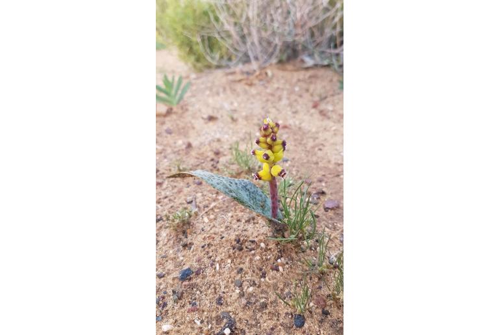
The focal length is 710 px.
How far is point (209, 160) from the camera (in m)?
0.894
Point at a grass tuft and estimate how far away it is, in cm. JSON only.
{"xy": [297, 215], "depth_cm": 69.3}
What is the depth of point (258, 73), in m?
1.110
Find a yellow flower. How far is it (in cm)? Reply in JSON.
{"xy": [269, 151], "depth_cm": 64.6}
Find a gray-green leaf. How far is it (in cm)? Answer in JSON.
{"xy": [236, 190], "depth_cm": 68.0}
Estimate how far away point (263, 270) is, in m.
0.681
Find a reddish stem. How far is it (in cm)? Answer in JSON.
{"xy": [273, 197], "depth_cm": 68.3}
